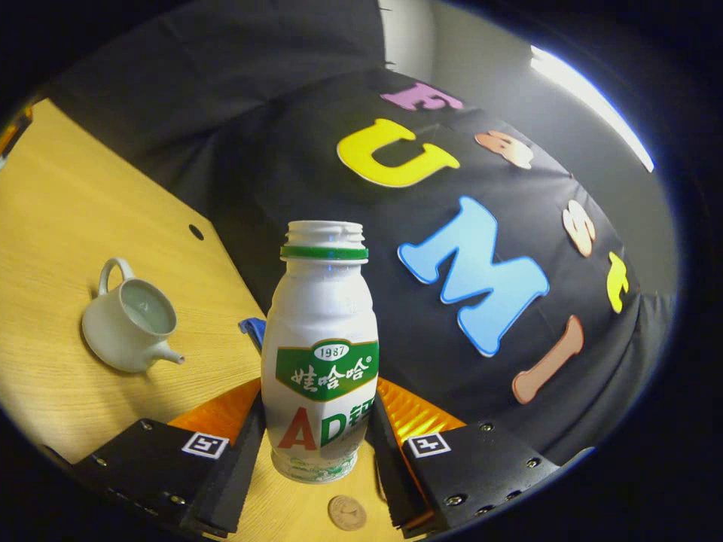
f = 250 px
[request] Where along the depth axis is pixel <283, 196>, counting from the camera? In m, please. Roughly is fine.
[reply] 0.59
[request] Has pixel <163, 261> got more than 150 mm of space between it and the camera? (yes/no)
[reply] yes
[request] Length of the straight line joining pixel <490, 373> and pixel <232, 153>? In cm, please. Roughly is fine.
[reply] 102
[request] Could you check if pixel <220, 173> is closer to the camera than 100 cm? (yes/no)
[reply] yes
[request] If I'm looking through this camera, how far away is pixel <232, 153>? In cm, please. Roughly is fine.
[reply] 63
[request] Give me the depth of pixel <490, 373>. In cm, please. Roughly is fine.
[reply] 44
